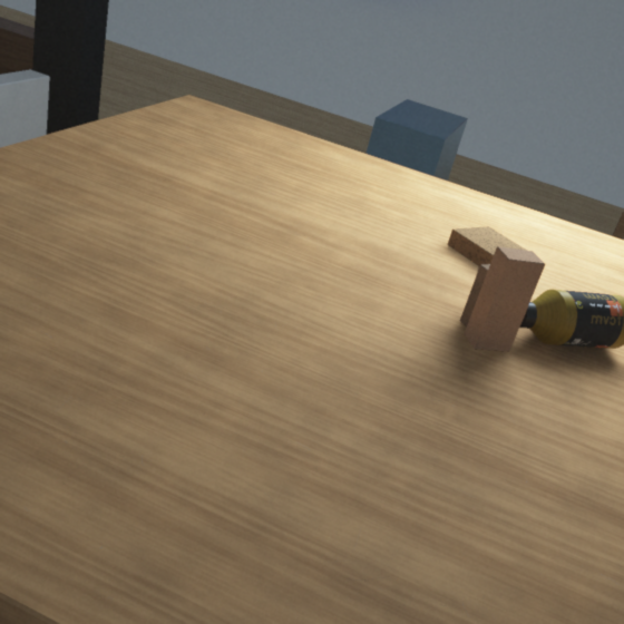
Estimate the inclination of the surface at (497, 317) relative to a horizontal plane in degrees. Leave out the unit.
90
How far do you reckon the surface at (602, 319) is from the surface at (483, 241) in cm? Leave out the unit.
24.2
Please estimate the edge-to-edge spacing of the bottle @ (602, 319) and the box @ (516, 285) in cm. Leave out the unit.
1.5
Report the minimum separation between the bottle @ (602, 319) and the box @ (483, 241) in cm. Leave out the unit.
13.9
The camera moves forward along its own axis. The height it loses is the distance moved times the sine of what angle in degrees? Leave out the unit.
28
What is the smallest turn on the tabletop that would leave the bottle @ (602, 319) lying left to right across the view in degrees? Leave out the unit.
14
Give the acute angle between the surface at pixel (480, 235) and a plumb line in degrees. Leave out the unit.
90
